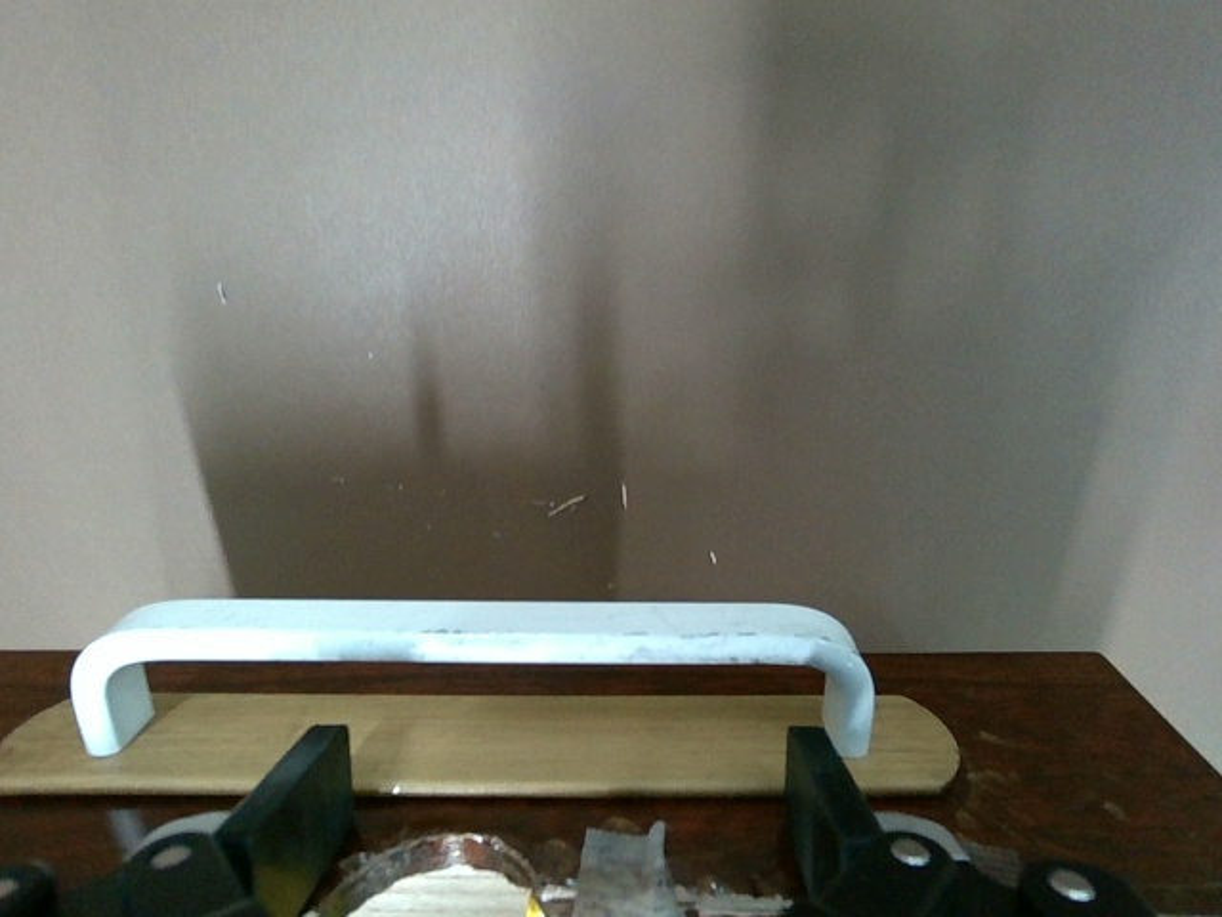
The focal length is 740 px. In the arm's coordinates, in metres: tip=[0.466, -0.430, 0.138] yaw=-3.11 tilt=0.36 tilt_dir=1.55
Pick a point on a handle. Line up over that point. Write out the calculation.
Handle: at (480, 635)
Going straight down, the gripper lands at: (596, 465)
Gap right in the image ≈ -0.018 m
Gap up in the image ≈ 0.029 m (as if seen from straight overhead; perspective puts the point's pixel below the landing spot)
Image right, in the arm's axes = (cos(yaw), sin(yaw)) = (cos(-3.11), sin(-3.11)) = (-1.000, -0.032)
Image up, in the arm's axes = (-sin(yaw), cos(yaw)) = (0.032, -1.000)
Move = gap right * image right + gap up * image up = -0.018 * (-1.000, -0.032) + 0.029 * (0.032, -1.000) = (0.019, -0.028) m
Goal = tip + move = (0.466, -0.430) + (0.019, -0.028) = (0.485, -0.458) m
Length of the move = sqrt(0.019^2 + (-0.028)^2) = 0.034 m
Lined up before the move (within 0.02 m)? 0.034 >= 0.02, so no
